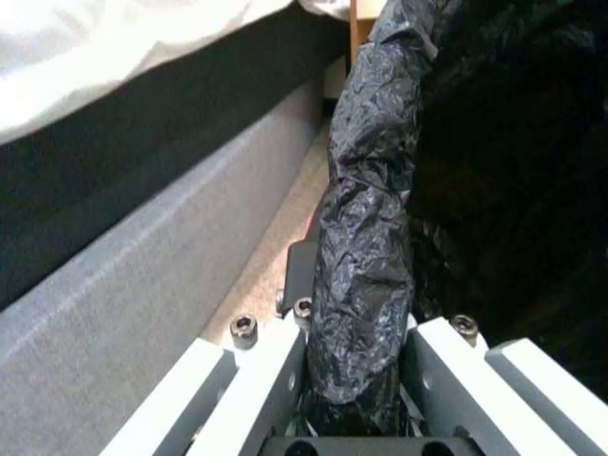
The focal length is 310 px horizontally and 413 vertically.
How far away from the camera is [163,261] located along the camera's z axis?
39.6 centimetres

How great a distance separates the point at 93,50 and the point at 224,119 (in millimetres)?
230

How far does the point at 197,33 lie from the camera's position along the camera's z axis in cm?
35.2

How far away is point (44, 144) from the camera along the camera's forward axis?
274 mm

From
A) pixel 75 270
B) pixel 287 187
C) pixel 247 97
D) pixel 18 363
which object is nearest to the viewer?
pixel 18 363

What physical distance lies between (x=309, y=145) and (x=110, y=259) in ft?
2.109

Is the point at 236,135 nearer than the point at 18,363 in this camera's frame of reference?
No

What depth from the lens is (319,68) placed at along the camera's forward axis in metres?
0.755

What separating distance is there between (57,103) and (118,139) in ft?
0.267

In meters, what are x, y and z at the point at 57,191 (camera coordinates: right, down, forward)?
(-0.237, -0.027, 0.295)

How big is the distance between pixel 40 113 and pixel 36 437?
0.736ft

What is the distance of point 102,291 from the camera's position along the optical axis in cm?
32.9

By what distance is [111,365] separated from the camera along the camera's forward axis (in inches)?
13.61

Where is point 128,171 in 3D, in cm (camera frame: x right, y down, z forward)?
(-20.4, -4.9, 35.6)

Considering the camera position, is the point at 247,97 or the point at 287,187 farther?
the point at 287,187

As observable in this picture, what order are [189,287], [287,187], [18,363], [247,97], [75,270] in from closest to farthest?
[18,363], [75,270], [189,287], [247,97], [287,187]

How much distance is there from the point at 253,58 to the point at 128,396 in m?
0.405

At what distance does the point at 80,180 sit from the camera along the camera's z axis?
310 mm

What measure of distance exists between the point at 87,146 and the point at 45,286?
0.110m

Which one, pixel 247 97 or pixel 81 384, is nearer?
pixel 81 384

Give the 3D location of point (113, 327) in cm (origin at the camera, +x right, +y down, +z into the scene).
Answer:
(-21.4, 8.2, 34.3)

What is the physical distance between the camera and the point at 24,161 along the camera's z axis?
10.43 inches

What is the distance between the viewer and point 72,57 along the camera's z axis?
0.820 ft
